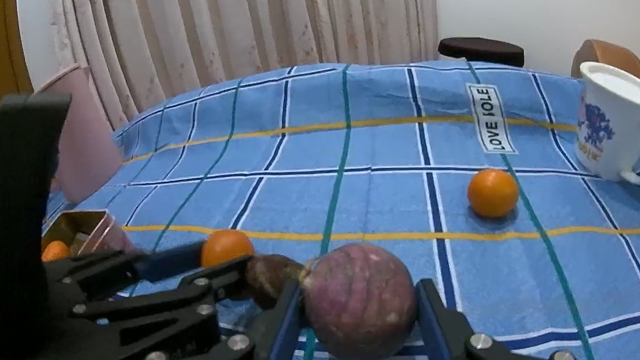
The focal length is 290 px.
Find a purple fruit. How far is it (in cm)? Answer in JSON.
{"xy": [360, 302], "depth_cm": 9.6}
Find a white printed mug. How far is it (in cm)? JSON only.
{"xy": [602, 150], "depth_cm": 19.6}
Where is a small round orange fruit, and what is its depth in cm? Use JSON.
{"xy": [494, 191], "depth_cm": 18.0}
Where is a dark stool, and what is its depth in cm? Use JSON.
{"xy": [473, 48], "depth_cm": 157.0}
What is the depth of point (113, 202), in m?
0.282
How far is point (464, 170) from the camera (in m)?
0.237
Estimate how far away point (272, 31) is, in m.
1.105
